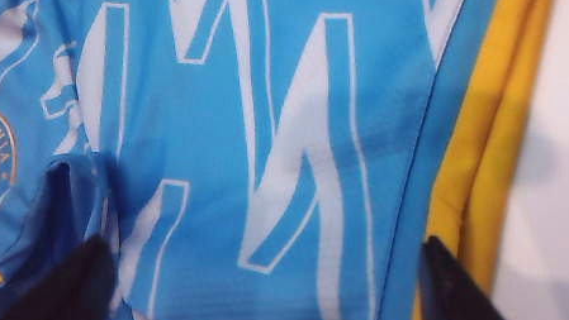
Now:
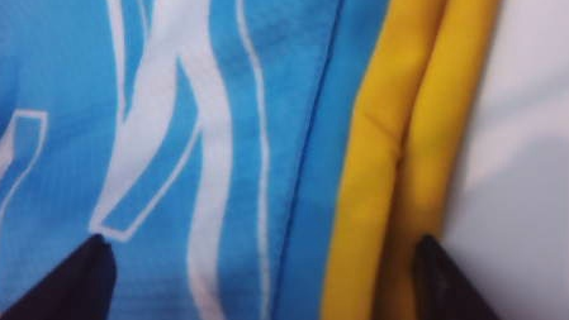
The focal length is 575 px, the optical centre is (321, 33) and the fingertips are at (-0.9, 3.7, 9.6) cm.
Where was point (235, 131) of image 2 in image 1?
[345, 203]
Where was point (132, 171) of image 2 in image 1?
[265, 226]
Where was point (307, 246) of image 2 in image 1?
[401, 280]
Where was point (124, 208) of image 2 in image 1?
[263, 251]
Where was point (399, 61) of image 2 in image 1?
[460, 165]
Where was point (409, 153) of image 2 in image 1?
[468, 225]
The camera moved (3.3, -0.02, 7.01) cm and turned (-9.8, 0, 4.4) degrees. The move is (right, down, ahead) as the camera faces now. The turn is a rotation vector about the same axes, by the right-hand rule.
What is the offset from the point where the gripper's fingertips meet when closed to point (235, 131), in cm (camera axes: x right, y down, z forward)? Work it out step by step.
Same point in image 1: (345, 203)
Lens distortion: small
With the camera's turn undone = (345, 203) rotated by (9.8, 0, -4.4) degrees = (353, 98)
Parallax in x = 353 - 235 = 118 px
Pixels from centre = 353 - 321 = 32 px
Depth = (focal length * move right - pixels from centre * move ahead) / parallax = (575 * 3.3 - 32 * 7.01) / 118 = (1897.5 - 224.32) / 118 = 1673.18 / 118 = 14.2 cm
Right of the camera = (x - centre x) * depth / focal length = (235 - 321) * 14.2 / 575 = -2.1 cm
Down from the camera = (y - centre y) * depth / focal length = (131 - 33) * 14.2 / 575 = 2.4 cm
From the fingertips = (right, down, depth) - fingertips = (-2.1, 2.4, 14.2) - (-0.9, 3.7, 9.6) = (-1.2, -1.3, 4.6) cm
Between the fingers? no
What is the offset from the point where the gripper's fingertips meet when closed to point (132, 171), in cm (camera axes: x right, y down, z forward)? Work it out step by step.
Same point in image 1: (265, 226)
Lens distortion: small
With the camera's turn undone = (265, 226) rotated by (9.8, 0, -4.4) degrees = (278, 125)
Parallax in x = 278 - 132 = 146 px
Pixels from centre = 278 - 321 = -43 px
Depth = (focal length * move right - pixels from centre * move ahead) / parallax = (575 * 3.3 - (-43) * 7.01) / 146 = (1897.5 - (-301.43)) / 146 = 2198.93 / 146 = 15.1 cm
Right of the camera = (x - centre x) * depth / focal length = (132 - 321) * 15.1 / 575 = -5.0 cm
Down from the camera = (y - centre y) * depth / focal length = (171 - 33) * 15.1 / 575 = 3.6 cm
From the fingertips = (right, down, depth) - fingertips = (-5.0, 3.6, 15.1) - (-0.9, 3.7, 9.6) = (-4.1, -0.1, 5.5) cm
Between the fingers? no
